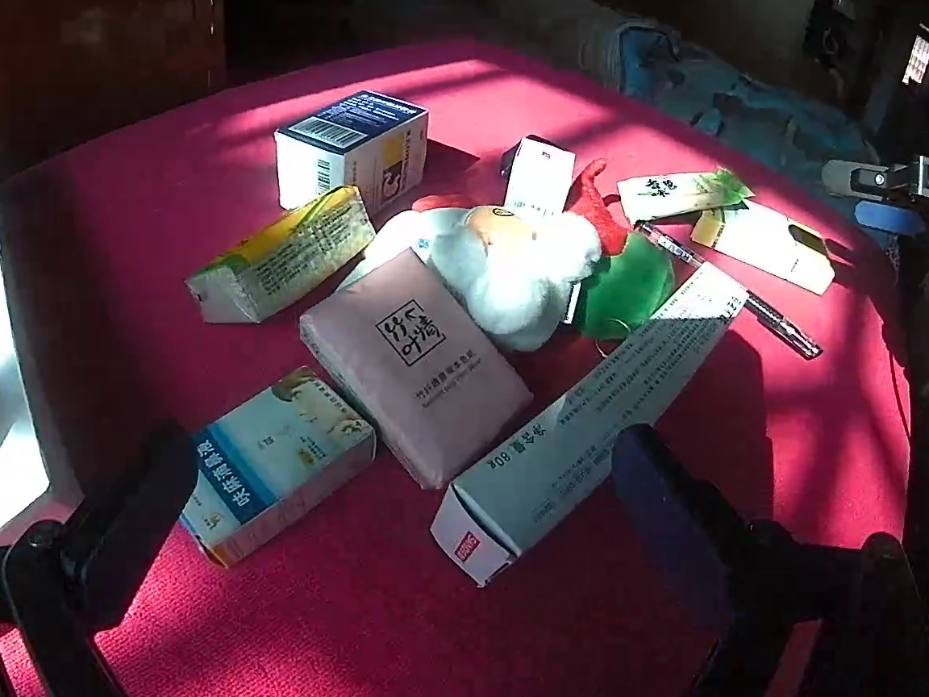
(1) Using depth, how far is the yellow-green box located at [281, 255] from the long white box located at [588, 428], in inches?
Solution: 5.1 in
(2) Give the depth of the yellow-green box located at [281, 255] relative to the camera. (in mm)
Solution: 192 mm
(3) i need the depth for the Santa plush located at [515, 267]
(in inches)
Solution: 7.0 in
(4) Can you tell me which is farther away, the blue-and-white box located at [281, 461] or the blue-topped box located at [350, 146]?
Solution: the blue-topped box
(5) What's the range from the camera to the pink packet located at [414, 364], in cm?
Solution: 16.2 cm
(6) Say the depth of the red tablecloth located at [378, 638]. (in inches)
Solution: 5.0 in
